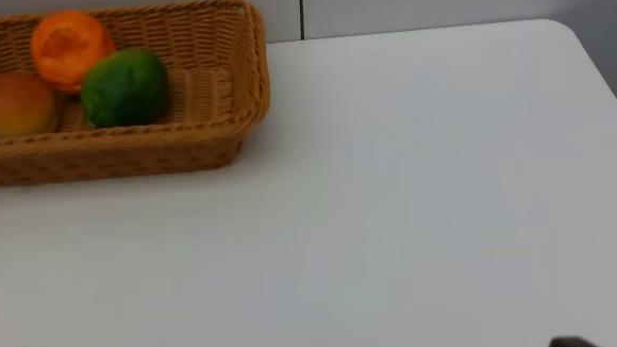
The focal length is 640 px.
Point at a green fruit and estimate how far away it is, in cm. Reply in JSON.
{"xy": [123, 93], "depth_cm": 52.4}
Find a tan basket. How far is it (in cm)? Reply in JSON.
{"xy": [209, 42], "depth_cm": 62.9}
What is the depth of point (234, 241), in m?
0.49
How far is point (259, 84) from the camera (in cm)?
52.2
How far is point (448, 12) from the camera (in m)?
0.67
